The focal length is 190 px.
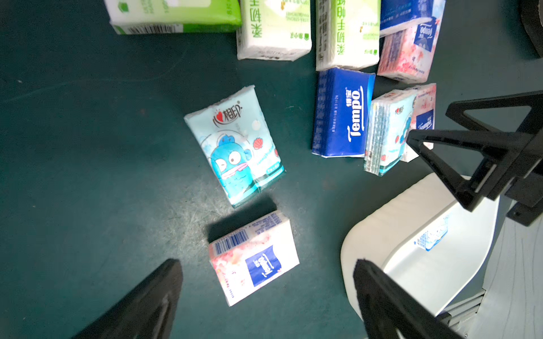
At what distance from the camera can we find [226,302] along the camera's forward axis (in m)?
0.196

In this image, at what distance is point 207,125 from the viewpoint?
0.407 feet

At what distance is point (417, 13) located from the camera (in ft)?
0.479

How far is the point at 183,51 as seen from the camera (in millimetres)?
134

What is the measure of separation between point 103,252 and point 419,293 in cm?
38.8

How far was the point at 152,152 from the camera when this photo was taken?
13.9 cm

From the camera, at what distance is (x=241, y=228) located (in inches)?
7.02

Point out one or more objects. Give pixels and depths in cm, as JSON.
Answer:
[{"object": "lone pink packet", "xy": [252, 258], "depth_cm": 16.1}, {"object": "teal packet", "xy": [235, 147], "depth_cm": 13.4}]

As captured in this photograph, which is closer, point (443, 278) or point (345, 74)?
point (345, 74)

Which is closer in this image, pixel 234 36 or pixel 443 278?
pixel 234 36

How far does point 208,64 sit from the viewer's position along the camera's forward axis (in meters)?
0.141

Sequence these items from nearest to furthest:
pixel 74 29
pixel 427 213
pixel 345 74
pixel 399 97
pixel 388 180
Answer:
pixel 74 29 → pixel 345 74 → pixel 399 97 → pixel 427 213 → pixel 388 180

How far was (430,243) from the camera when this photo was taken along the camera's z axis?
28.7 cm

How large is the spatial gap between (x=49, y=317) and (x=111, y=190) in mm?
99

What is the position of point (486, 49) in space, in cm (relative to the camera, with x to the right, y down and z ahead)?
(32.2, -15.9, 28.0)

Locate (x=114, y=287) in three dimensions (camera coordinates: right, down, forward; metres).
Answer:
(-0.122, 0.091, 0.150)

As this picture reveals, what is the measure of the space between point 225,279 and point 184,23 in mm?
173

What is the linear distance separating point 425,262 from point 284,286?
0.813 ft
